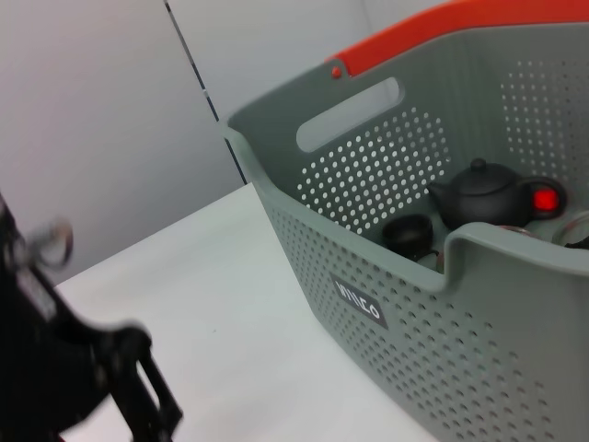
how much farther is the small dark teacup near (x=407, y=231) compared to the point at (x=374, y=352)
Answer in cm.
16.6 cm.
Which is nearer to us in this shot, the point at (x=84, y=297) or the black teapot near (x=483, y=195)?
The black teapot near (x=483, y=195).
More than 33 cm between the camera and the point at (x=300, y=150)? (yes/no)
Yes.
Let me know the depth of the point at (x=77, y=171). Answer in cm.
88.2 cm.
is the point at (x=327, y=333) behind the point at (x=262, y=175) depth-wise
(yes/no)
Yes.
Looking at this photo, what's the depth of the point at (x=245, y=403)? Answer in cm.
43.4 cm.
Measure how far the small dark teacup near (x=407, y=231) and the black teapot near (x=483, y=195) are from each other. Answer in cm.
7.6 cm.
